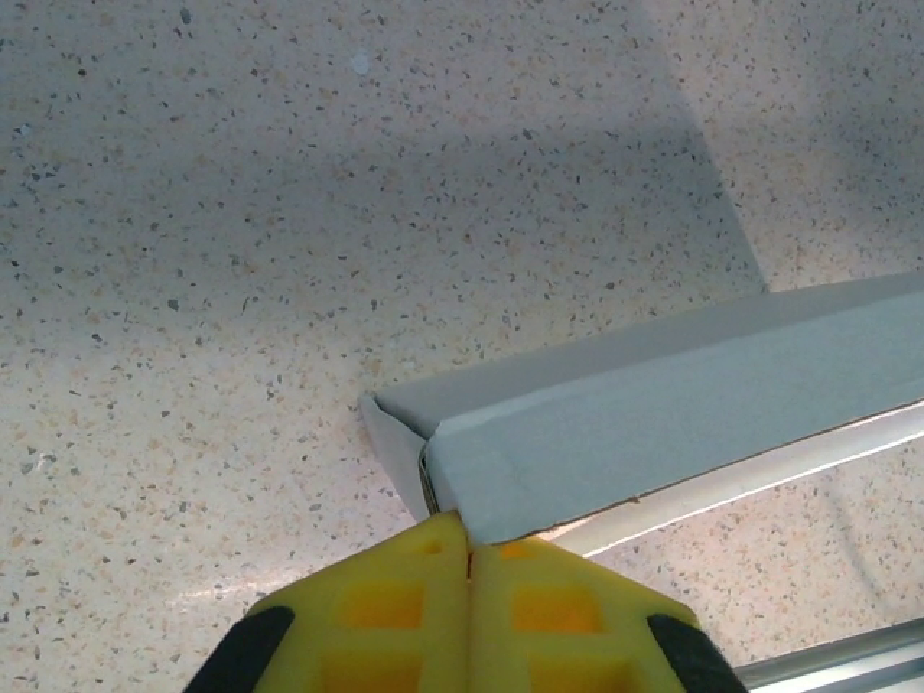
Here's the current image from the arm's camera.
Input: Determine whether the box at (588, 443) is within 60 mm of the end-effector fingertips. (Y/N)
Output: Y
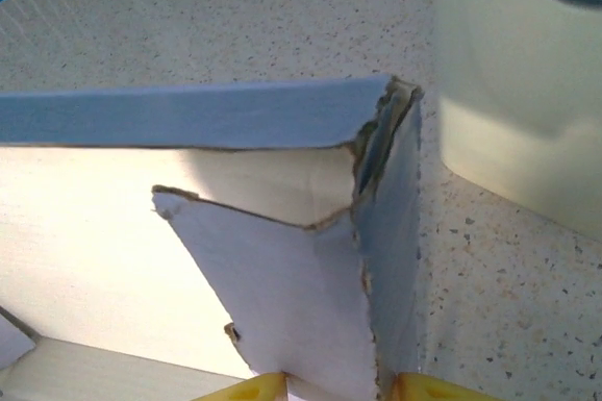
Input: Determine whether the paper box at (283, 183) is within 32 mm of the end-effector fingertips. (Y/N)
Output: N
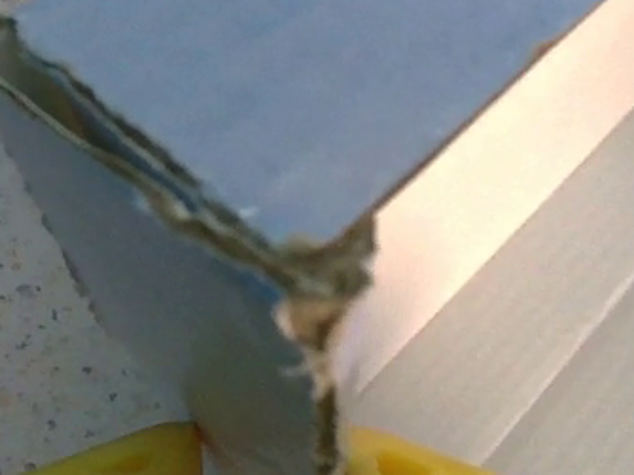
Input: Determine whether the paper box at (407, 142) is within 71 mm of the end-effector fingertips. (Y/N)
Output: Y
